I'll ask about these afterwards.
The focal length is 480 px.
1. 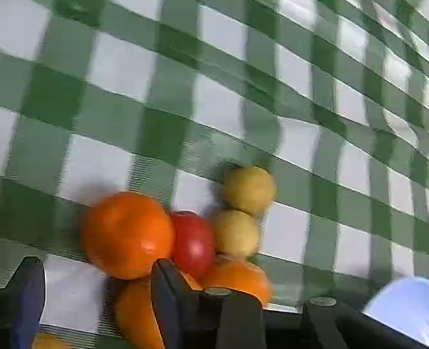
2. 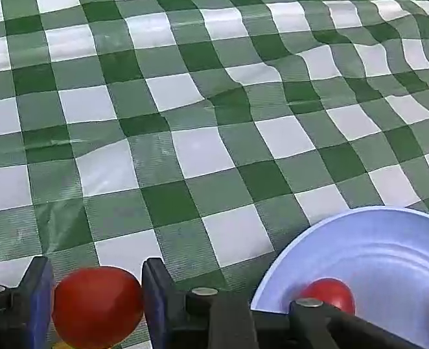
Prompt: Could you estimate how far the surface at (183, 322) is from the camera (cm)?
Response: About 10.1 centimetres.

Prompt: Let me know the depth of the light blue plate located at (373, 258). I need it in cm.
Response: About 27.1 centimetres.

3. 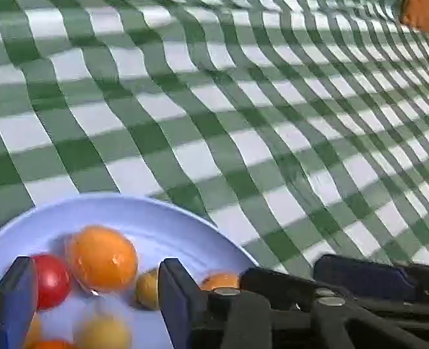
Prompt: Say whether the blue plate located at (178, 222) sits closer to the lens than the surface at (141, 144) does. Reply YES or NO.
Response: YES.

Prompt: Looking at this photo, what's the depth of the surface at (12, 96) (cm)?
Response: About 32.4 centimetres.

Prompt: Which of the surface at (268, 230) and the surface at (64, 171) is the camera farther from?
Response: The surface at (268, 230).

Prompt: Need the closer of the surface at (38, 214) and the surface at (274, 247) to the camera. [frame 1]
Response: The surface at (38, 214).

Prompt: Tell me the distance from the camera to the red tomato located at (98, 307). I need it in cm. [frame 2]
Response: About 13.7 centimetres.

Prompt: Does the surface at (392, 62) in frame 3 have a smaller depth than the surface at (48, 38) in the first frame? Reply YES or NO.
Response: NO.

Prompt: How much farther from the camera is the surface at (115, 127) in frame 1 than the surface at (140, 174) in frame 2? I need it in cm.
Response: 4.2 centimetres.

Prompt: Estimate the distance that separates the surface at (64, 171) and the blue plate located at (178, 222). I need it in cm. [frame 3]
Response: About 8.3 centimetres.

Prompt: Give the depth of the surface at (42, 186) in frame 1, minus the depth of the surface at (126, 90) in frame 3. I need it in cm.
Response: -10.8 centimetres.

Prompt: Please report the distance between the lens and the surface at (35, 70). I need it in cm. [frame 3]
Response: About 35.1 centimetres.

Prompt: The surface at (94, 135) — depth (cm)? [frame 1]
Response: About 30.8 centimetres.

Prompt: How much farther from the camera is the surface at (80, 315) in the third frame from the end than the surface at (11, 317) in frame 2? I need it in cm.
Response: 20.1 centimetres.

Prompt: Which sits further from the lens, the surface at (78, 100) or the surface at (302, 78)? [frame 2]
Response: The surface at (302, 78).

